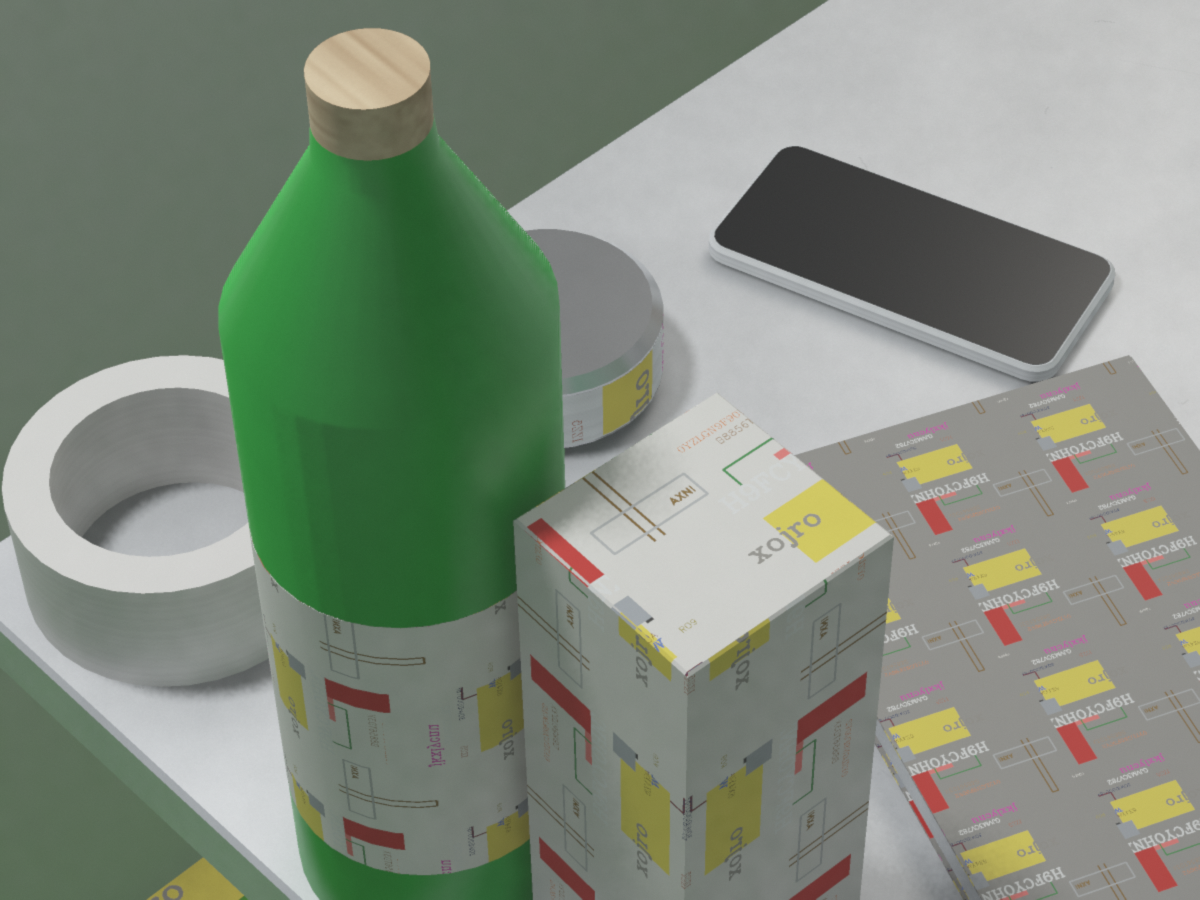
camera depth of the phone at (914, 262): 108 centimetres
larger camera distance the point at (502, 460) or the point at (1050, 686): the point at (1050, 686)
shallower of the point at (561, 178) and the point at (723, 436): the point at (723, 436)
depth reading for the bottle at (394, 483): 73 centimetres
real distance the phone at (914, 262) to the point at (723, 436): 33 centimetres
